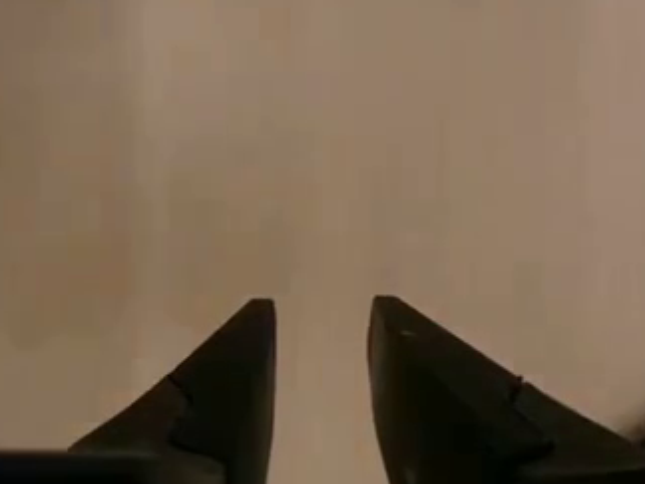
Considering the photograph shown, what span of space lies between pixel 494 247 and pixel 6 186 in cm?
14.7

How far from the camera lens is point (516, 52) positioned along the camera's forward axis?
0.20 metres

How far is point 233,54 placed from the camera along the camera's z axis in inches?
7.23

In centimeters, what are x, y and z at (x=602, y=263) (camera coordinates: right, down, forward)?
(9.0, 0.7, 21.8)

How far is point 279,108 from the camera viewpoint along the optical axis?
0.19 metres

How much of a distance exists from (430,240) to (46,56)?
12.5cm

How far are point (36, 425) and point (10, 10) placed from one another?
11.6 centimetres

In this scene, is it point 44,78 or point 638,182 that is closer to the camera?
point 44,78

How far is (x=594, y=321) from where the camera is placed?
0.22m

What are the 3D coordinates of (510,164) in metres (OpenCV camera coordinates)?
(0.058, -0.025, 0.207)

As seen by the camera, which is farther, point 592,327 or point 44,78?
point 592,327

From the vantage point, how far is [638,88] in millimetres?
216

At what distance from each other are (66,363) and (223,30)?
106 millimetres

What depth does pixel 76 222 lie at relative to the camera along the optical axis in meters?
0.18

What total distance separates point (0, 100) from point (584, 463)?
16.7cm

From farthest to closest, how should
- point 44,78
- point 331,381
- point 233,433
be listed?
point 331,381, point 44,78, point 233,433

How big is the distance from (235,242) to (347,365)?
0.05 m

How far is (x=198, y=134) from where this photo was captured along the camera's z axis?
183mm

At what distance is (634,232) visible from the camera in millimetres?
219

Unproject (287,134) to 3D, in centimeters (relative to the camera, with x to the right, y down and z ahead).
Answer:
(-1.1, -3.2, 18.9)

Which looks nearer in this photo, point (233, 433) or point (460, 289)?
point (233, 433)

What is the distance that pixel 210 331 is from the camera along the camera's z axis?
0.19 metres

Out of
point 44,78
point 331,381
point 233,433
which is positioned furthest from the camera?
point 331,381
